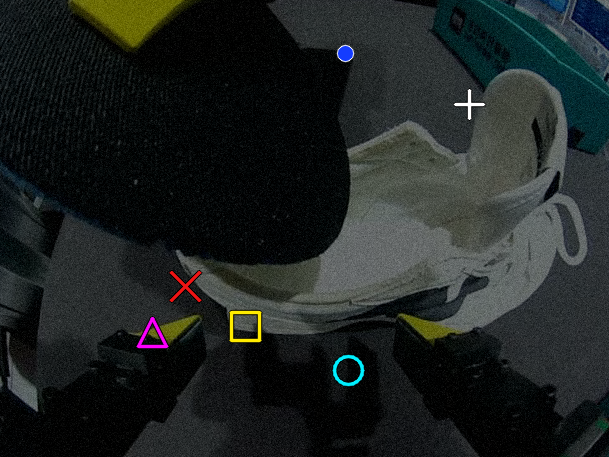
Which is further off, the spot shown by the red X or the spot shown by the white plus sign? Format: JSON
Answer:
{"answer": "spot shown by the white plus sign"}
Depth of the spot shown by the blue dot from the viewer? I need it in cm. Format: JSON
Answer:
{"answer_cm": 36.4}
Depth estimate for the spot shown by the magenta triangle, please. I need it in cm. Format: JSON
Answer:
{"answer_cm": 8.2}
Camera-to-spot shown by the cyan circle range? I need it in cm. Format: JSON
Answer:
{"answer_cm": 17.1}
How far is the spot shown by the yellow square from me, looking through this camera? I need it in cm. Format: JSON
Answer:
{"answer_cm": 17.8}
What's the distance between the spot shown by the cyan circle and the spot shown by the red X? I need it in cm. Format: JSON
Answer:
{"answer_cm": 14.5}
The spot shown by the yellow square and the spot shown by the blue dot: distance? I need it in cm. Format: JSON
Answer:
{"answer_cm": 41.5}
